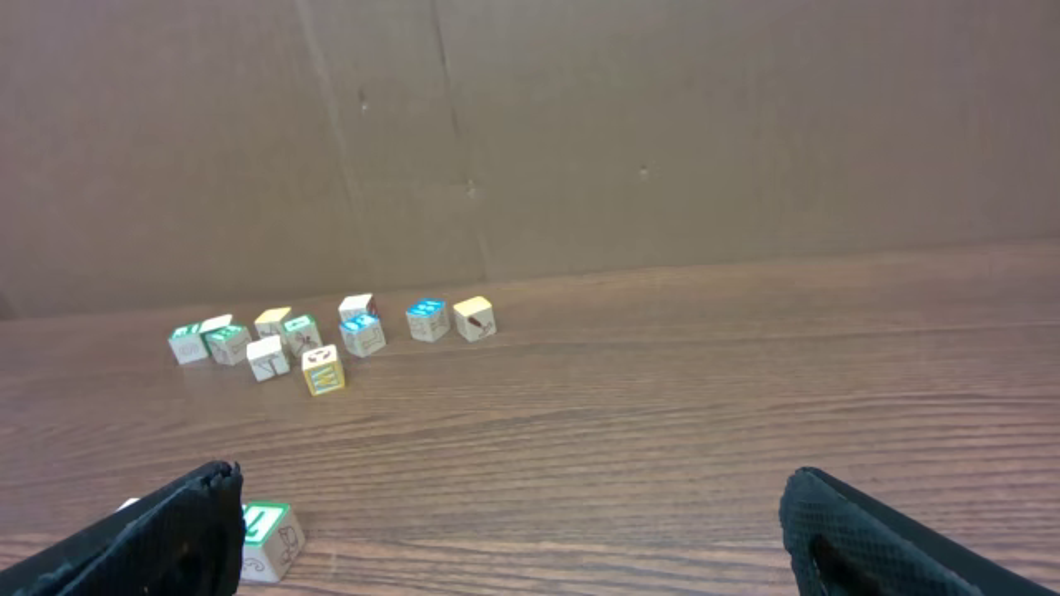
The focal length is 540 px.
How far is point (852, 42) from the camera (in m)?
0.50
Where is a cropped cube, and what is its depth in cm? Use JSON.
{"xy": [476, 325], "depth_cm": 52.4}
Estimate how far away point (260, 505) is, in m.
0.32
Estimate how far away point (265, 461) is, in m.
0.41
